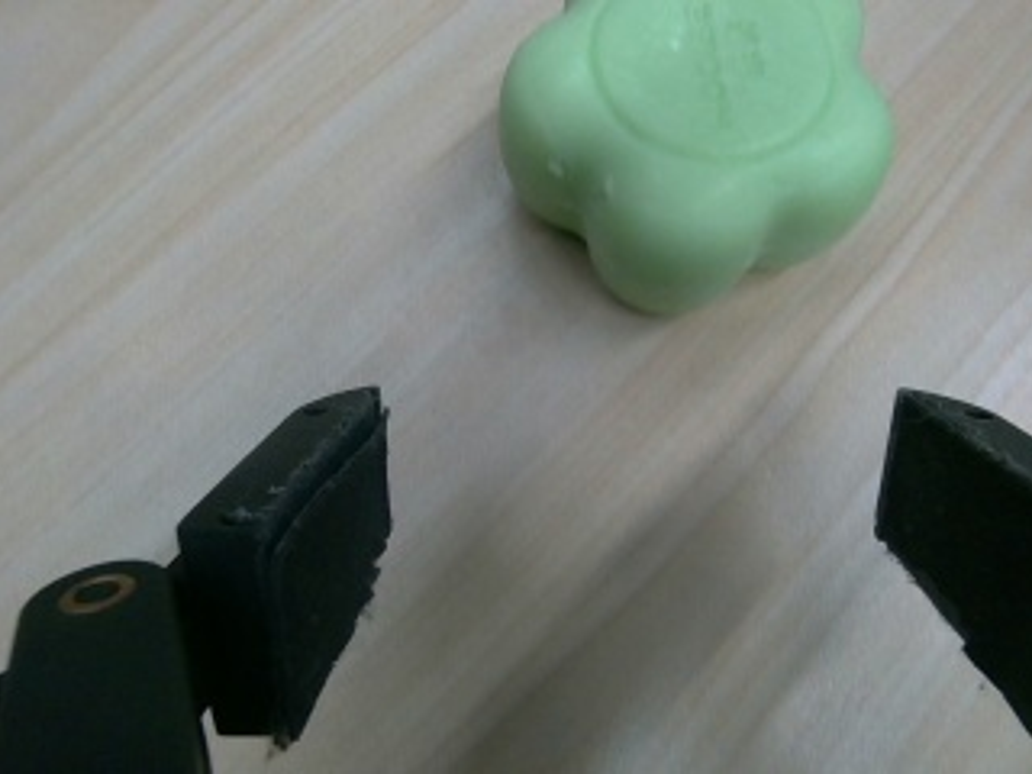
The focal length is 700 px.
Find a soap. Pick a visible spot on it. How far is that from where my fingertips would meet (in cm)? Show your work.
Where the fingertips would meet: at (637, 427), depth ≈ 11.2 cm
Soap: at (698, 137), depth ≈ 10.5 cm
Forward = object depth - fingertip depth = 10.5 - 11.2 = -0.7 cm
Right of the fingertips ≈ 0.8 cm
Down from the fingertips ≈ -4.4 cm
Straight-line distance = √(forward² + right² + down²) = √((-0.7)² + 0.8² + (-4.4)²) = 4.5 cm
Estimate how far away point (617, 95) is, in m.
0.106
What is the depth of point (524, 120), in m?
0.111
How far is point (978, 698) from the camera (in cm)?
12.1
